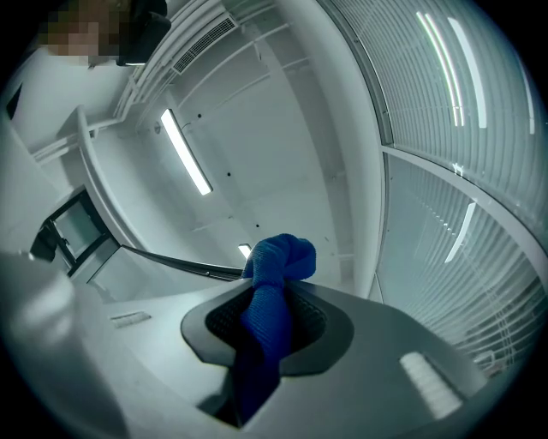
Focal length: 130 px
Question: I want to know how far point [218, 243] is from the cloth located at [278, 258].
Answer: roughly 2595 mm

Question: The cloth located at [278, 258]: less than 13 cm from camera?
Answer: yep

